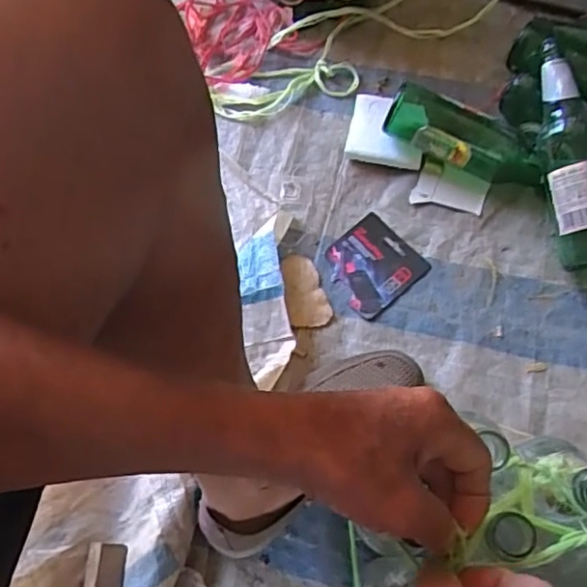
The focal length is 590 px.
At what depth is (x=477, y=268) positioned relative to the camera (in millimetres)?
730

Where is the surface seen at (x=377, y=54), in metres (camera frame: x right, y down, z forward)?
(0.127, -0.361, 0.897)

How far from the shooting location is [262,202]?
772mm

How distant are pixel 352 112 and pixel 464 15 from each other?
10.66 inches

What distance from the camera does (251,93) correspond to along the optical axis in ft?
2.783

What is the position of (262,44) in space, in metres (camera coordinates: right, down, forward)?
(-0.047, -0.375, 0.897)

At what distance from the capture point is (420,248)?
0.743 meters

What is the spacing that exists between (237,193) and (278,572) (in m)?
0.454

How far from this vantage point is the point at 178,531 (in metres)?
0.565

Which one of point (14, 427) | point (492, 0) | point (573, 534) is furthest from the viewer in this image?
point (492, 0)

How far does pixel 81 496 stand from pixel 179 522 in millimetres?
112

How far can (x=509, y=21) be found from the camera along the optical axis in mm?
911

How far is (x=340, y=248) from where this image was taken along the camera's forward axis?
740 mm

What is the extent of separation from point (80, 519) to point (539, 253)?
23.70 inches

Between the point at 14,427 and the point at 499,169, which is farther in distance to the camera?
the point at 499,169

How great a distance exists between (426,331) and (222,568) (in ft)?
1.103

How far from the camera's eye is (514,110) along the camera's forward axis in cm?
81.1

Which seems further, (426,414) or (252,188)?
(252,188)

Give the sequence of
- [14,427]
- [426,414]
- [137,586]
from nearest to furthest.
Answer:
[14,427] → [426,414] → [137,586]

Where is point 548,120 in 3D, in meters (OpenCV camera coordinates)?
(0.302, -0.205, 0.702)

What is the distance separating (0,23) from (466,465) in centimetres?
30.8

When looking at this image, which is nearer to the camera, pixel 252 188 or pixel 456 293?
pixel 456 293

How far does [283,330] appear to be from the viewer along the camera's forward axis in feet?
2.178
